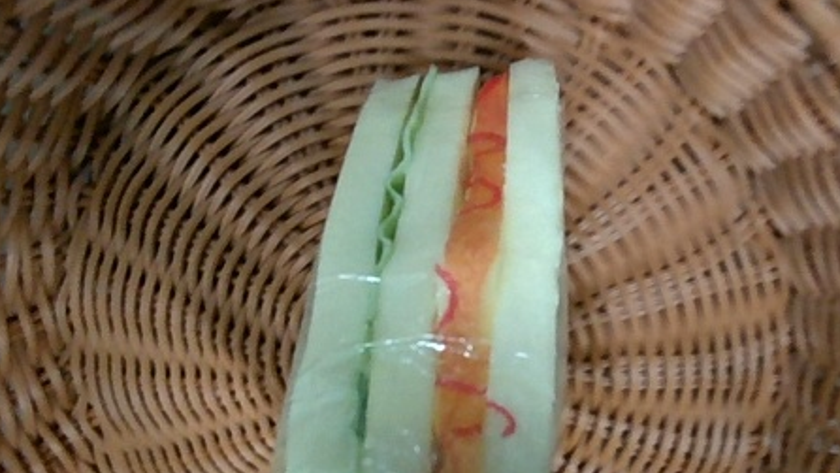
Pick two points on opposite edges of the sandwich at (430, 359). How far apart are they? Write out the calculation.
Actual size ≈ 4.8 cm
Endpoints: (298, 348), (563, 371)
Apparent size = sqrt((563 - 298)^2 + (371 - 348)^2) = 266 px
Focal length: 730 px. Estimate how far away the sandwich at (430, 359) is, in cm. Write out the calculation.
Depth = focal length * actual size / apparent size = 730 * 4.8 / 266 = 13.2 cm
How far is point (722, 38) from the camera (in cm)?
17.6
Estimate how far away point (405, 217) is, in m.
0.145
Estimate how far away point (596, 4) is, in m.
0.186
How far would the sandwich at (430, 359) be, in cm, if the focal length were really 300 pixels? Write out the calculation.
Depth = focal length * actual size / apparent size = 300 * 4.8 / 266 = 5.4 cm
